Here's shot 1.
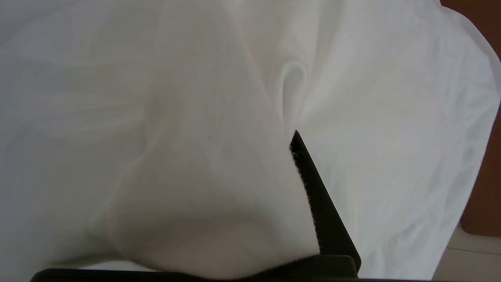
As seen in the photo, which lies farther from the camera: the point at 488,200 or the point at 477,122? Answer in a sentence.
The point at 488,200 is further away.

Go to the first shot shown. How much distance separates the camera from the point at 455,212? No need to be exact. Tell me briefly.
Close to 33 cm.

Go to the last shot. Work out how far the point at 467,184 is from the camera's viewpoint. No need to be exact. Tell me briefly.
Maybe 33 cm.

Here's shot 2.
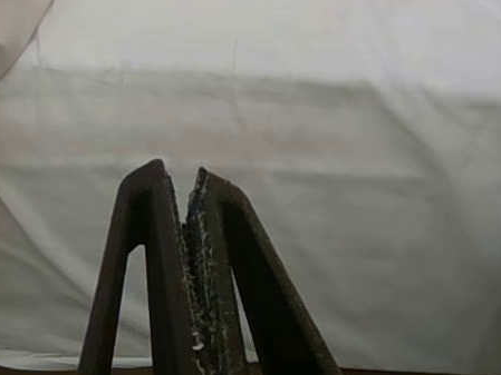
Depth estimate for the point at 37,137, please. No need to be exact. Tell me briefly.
Around 39 cm.

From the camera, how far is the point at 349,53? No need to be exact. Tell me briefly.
Looks like 40 cm.

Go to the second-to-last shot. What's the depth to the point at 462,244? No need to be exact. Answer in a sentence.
The point at 462,244 sits about 95 cm away.

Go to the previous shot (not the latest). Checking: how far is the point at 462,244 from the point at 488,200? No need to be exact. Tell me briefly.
19 cm

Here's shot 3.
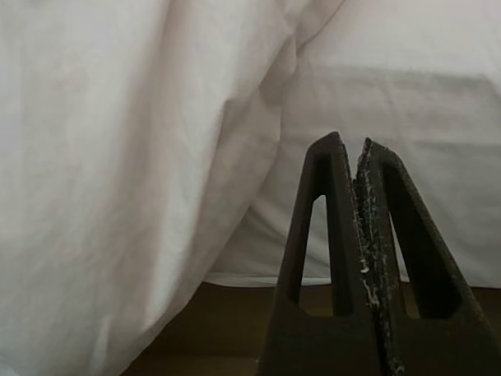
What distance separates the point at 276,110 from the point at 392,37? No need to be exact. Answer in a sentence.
I get 10 cm.

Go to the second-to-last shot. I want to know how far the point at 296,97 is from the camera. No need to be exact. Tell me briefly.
Roughly 39 cm.

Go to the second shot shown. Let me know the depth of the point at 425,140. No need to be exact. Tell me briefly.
40 cm from the camera.

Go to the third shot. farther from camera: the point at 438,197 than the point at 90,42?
yes

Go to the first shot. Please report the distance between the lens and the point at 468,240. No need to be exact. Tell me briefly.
About 94 cm from the camera.

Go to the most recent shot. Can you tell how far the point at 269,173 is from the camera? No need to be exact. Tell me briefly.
Looks like 42 cm.

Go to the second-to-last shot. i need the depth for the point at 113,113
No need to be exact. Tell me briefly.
Roughly 39 cm from the viewpoint.

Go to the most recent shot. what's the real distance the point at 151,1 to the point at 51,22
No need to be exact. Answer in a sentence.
My estimate is 6 cm.

